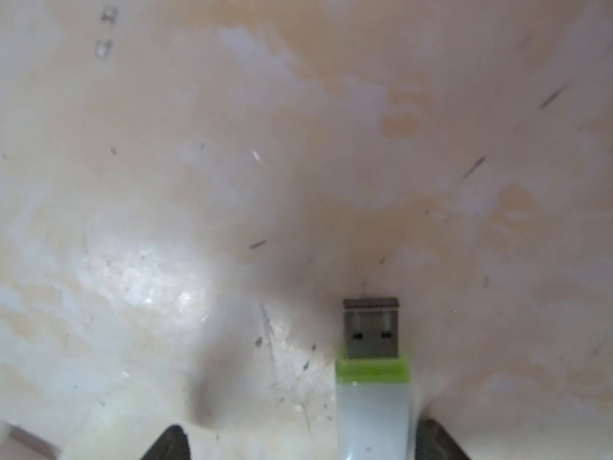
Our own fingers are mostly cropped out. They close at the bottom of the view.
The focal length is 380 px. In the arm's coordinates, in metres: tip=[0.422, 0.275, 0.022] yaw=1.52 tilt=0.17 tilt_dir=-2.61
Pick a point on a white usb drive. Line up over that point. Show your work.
White usb drive: at (373, 429)
Where the gripper would land: (304, 429)
Gap right in the image ≈ 0.017 m
Gap up in the image ≈ 0.008 m
Image right, in the arm's axes = (cos(yaw), sin(yaw)) = (cos(1.52), sin(1.52)) = (0.051, 0.999)
Image up, in the arm's axes = (-sin(yaw), cos(yaw)) = (-0.999, 0.051)
Move = gap right · image right + gap up · image up = 0.017 · (0.051, 0.999) + 0.008 · (-0.999, 0.051) = (-0.007, 0.017) m
Goal = tip + move = (0.422, 0.275) + (-0.007, 0.017) = (0.415, 0.292) m
Length of the move = √((-0.007)² + 0.017²) = 0.018 m
Lined up before the move (within 0.02 m)? 0.018 < 0.02, so yes
